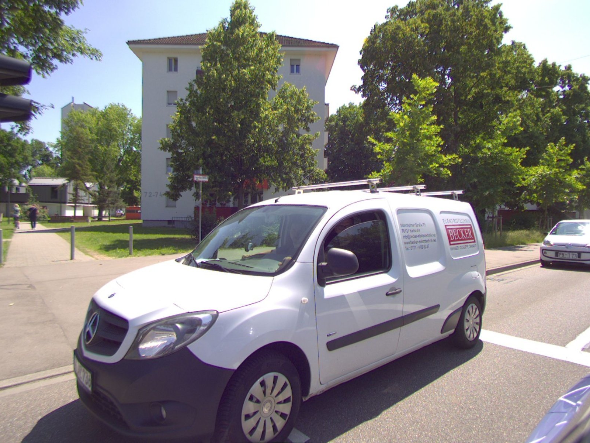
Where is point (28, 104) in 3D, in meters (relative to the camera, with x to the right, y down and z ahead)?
(-2.69, -1.14, 3.55)

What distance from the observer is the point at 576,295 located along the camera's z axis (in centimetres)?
744

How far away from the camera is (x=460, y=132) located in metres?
25.4

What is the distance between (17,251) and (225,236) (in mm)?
12101

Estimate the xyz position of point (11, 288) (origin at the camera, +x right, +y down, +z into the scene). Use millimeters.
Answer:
(-5064, 1142, 6300)

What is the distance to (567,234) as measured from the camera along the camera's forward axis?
11.9m

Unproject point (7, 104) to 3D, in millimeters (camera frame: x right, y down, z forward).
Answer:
(-2803, -1096, 3423)

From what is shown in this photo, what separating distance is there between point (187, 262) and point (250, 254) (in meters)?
0.73

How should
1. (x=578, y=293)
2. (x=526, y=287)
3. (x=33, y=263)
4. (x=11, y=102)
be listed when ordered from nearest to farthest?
1. (x=11, y=102)
2. (x=578, y=293)
3. (x=526, y=287)
4. (x=33, y=263)

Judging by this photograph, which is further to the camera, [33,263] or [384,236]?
[33,263]

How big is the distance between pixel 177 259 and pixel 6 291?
15.3 ft

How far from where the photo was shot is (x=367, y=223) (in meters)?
3.89

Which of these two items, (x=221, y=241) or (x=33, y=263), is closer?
(x=221, y=241)

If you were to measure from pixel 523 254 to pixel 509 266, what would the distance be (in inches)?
139

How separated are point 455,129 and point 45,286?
2133 centimetres

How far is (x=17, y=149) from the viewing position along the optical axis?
61.3 metres

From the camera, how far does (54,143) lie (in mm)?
54322

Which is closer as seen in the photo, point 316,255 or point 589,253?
point 316,255

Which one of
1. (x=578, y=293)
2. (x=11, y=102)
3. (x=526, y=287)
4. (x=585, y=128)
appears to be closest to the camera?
(x=11, y=102)

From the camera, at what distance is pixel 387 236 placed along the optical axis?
3.49m

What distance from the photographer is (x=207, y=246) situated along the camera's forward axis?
3.76 m

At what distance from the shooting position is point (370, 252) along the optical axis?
3547 mm

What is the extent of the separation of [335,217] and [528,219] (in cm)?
3465
